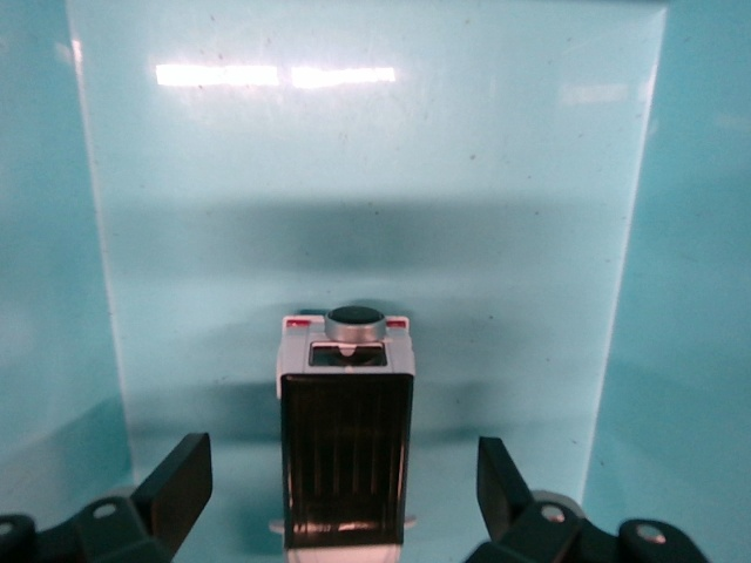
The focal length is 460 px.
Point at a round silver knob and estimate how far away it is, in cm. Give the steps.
Location: (350, 325)
Endpoints: (325, 324), (385, 324)
Size in pixels = 385 - 325 = 60 px
Physical size ≈ 2.1 cm
Distance = focal length · physical size / size in pixels = 460 · 2.1 / 60 = 16.1 cm
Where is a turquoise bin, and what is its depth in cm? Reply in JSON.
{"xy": [518, 175], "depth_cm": 18.1}
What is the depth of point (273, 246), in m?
0.180
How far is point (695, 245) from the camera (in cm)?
16.2
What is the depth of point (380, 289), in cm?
18.9
